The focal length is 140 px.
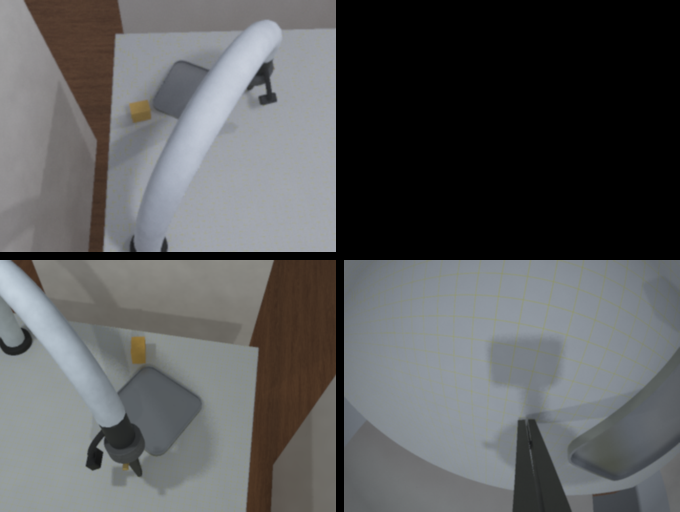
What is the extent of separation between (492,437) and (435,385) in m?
0.077

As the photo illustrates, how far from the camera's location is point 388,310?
2.99 inches

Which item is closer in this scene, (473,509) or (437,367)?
(437,367)

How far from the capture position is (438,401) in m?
0.122

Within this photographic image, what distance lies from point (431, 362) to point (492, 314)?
0.065 meters

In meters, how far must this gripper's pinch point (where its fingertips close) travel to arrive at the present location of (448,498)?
0.533

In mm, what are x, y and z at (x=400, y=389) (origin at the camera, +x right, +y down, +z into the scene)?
(-136, 4, 128)

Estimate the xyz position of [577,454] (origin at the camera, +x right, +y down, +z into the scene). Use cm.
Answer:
(7.2, 7.5, 12.8)

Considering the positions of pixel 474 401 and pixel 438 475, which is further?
pixel 438 475

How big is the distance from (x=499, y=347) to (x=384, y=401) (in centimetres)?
22.2

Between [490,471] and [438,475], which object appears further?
[438,475]

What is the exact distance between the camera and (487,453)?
0.159 m

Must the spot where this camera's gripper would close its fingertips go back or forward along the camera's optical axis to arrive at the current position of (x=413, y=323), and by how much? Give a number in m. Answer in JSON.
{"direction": "back", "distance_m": 0.028}

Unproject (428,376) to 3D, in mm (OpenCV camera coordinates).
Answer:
(-74, -9, 107)

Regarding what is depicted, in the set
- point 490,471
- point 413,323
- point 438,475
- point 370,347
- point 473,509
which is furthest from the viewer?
point 438,475

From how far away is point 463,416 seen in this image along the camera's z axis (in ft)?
0.414

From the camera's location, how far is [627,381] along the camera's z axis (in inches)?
3.04

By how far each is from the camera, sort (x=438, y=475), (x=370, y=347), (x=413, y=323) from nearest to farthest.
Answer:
1. (x=413, y=323)
2. (x=370, y=347)
3. (x=438, y=475)

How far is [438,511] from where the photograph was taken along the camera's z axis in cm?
30.0

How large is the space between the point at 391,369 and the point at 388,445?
668mm

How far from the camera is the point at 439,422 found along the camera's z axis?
0.143 metres

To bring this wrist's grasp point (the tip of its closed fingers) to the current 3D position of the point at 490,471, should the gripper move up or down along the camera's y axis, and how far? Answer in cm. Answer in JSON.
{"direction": "down", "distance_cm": 11.3}

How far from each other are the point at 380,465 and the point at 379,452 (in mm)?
72

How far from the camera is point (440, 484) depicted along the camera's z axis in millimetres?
399

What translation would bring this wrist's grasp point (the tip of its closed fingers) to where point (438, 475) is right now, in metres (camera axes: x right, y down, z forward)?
(-0.317, 0.340, 0.316)

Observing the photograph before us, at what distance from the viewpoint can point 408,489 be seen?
0.325 meters

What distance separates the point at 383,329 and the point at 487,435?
0.160 metres
